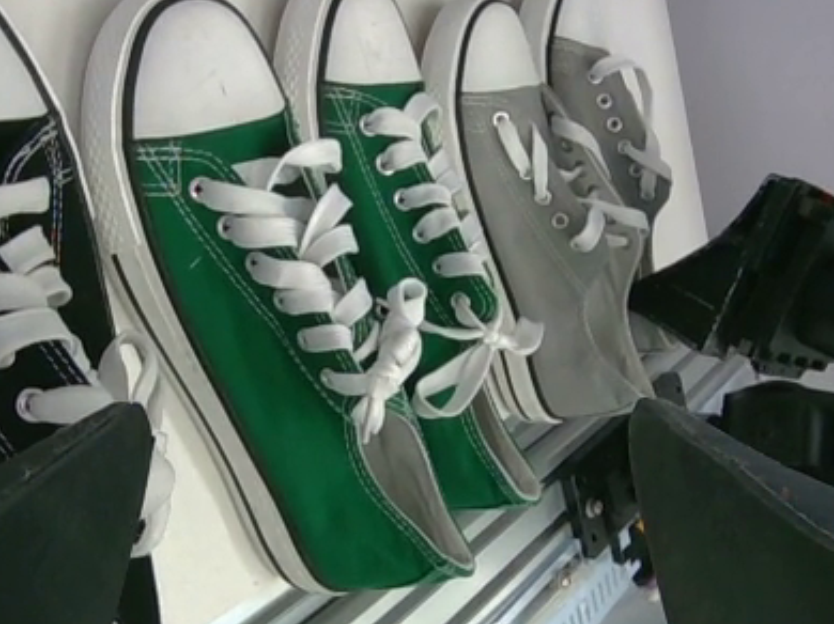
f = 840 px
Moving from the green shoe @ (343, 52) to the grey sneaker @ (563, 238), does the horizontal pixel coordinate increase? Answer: Yes.
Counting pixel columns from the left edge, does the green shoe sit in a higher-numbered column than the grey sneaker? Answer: No.
